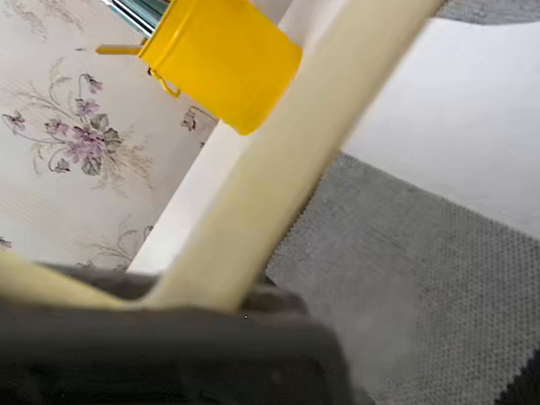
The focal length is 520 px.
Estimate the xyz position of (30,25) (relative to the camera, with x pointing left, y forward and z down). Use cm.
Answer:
(26.2, 57.0, -17.7)

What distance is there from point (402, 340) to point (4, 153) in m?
0.54

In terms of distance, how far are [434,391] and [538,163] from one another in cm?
8.1

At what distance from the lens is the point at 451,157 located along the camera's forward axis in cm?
23.0

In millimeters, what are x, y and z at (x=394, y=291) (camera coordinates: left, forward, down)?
(-49, 213, 34)

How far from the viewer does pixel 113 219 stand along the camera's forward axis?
2.120ft

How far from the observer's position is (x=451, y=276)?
19.4 centimetres

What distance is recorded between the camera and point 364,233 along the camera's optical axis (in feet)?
0.82

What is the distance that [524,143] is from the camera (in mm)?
202

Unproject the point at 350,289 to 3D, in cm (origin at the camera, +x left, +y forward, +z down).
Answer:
(-3.5, 23.6, 3.7)

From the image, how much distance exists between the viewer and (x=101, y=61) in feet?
1.98

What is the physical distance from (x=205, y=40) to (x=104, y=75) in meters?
0.22

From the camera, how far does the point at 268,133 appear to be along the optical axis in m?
0.06

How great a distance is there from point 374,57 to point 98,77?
0.59 meters

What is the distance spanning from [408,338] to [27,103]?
531mm

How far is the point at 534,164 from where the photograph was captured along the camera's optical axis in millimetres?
193

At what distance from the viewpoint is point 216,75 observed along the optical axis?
1.494 ft
